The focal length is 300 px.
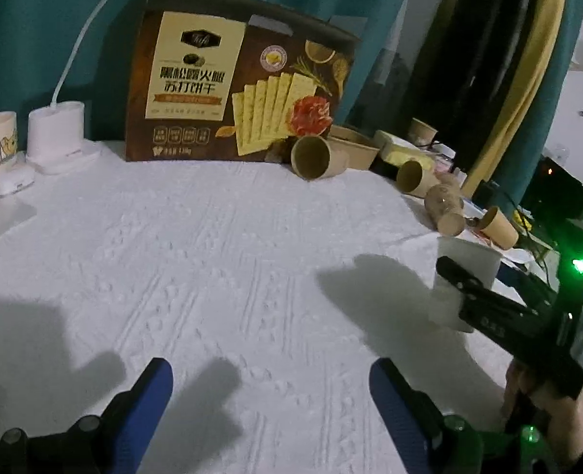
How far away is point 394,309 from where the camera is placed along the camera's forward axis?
11.02 inches

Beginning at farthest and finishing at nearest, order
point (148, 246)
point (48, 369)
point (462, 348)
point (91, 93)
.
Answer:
1. point (91, 93)
2. point (462, 348)
3. point (148, 246)
4. point (48, 369)

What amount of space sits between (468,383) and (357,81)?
22.96 inches

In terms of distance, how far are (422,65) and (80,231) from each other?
145.1 cm

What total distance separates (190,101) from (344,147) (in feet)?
1.002

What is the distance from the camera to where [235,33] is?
321mm

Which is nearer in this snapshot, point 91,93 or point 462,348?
point 462,348

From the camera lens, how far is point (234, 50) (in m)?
0.338

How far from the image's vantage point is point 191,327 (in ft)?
0.630

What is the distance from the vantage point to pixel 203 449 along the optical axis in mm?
126

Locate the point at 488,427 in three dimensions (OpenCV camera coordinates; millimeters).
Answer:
(192, 167, 189)

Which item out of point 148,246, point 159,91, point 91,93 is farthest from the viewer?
point 91,93

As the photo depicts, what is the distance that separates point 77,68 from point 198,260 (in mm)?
391

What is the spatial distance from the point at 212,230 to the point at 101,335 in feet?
0.510

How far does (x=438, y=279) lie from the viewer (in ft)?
0.830

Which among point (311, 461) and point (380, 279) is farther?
point (380, 279)

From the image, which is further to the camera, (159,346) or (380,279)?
(380,279)

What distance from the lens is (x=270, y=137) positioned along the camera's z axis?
0.456 metres

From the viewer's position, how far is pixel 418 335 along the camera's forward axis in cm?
26.0

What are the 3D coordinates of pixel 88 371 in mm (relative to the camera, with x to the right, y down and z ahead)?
(-124, 78, 135)

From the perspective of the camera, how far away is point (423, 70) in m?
1.126

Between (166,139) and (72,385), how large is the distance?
1.107 feet

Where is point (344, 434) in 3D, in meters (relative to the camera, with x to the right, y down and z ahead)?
(0.037, 0.126, 0.159)
